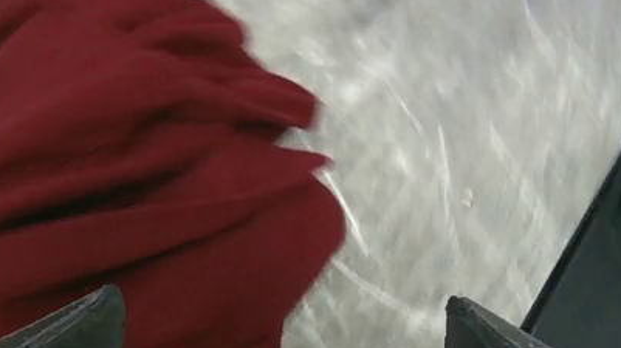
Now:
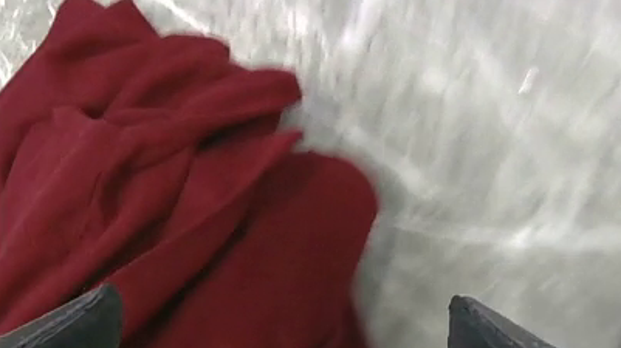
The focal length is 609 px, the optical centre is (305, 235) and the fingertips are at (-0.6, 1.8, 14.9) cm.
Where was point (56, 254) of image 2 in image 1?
[53, 158]
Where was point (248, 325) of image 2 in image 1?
[212, 301]
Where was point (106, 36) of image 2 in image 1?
out of view
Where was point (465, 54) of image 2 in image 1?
[433, 154]
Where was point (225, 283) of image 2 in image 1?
[210, 258]
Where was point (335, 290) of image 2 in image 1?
[286, 299]
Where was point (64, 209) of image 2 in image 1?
[87, 120]
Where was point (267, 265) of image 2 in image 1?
[249, 257]
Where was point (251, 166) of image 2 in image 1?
[281, 172]
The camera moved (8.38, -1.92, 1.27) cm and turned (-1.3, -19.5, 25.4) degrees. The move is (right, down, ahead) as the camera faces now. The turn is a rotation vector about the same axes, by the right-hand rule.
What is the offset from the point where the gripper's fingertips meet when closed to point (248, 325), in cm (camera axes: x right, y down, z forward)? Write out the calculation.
Same point in image 1: (212, 301)
Lens distortion: small
With the camera's turn undone = (212, 301) rotated by (1.3, 19.5, -25.4) degrees = (450, 276)
Parallax in x = 450 - 248 = 202 px
Pixels from centre = 450 - 305 = 145 px
Depth = (focal length * move right - pixels from centre * move ahead) / parallax = (609 * 8.38 - 145 * 1.27) / 202 = (5103.42 - 184.15) / 202 = 4919.27 / 202 = 24.4 cm
Right of the camera = (x - centre x) * depth / focal length = (248 - 305) * 24.4 / 609 = -2.3 cm
Down from the camera = (y - centre y) * depth / focal length = (325 - 235) * 24.4 / 609 = 3.6 cm
From the fingertips = (right, down, depth) - fingertips = (-2.3, 3.6, 24.4) - (-0.6, 1.8, 14.9) = (-1.7, 1.8, 9.5) cm
If I closed now, would that point be between the fingertips? no
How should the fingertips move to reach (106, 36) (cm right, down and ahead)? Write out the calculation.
Same point in image 1: out of view, so can't triangulate
Depth by eye ~ 35.0 cm
Right of the camera ~ -11.6 cm
Down from the camera ~ -11.6 cm
From the fingertips = (right, down, depth) - fingertips = (-11.6, -11.6, 35.0) - (-0.6, 1.8, 14.9) = (-11.0, -13.4, 20.1) cm
If I closed now, would that point be between the fingertips? no
